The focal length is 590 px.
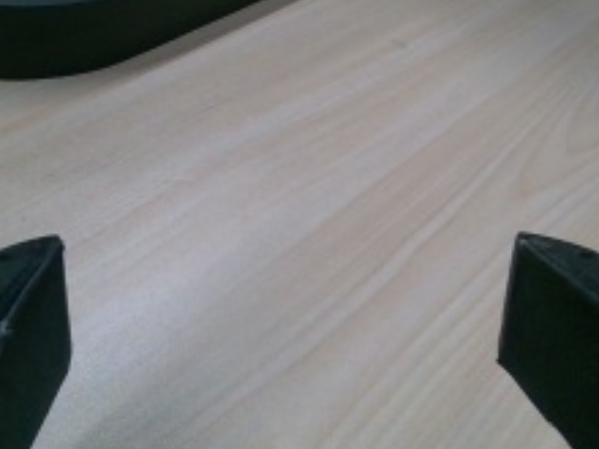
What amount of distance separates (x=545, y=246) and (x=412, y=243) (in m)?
0.10

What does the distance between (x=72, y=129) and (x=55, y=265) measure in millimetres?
105

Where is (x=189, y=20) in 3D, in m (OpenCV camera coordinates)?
(-0.041, -0.075, 0.215)

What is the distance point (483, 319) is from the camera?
0.620 feet

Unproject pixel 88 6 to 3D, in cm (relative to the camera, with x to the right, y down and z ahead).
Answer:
(-6.5, -6.7, 17.4)

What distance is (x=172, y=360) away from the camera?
0.15 m

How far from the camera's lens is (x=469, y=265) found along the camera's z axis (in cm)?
20.0

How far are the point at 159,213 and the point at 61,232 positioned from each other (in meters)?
0.03

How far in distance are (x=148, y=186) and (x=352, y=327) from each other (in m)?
0.07

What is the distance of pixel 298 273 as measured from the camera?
0.579 ft

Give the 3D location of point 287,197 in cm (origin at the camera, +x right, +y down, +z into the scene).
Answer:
(-0.4, -0.9, 19.1)

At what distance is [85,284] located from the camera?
0.15 metres

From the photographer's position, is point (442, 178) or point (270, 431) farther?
point (442, 178)

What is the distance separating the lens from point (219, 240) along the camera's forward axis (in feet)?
0.57

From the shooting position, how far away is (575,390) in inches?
3.35

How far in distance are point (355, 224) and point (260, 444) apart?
7.8cm

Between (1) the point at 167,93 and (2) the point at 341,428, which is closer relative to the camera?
(2) the point at 341,428

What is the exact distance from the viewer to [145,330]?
15.1 cm

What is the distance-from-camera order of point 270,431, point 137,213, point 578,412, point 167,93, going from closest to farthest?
point 578,412, point 270,431, point 137,213, point 167,93

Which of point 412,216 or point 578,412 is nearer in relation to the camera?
point 578,412

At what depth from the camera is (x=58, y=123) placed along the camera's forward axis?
0.18 metres

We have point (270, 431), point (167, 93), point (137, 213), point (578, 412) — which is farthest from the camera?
point (167, 93)

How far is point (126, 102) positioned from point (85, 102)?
1.3cm
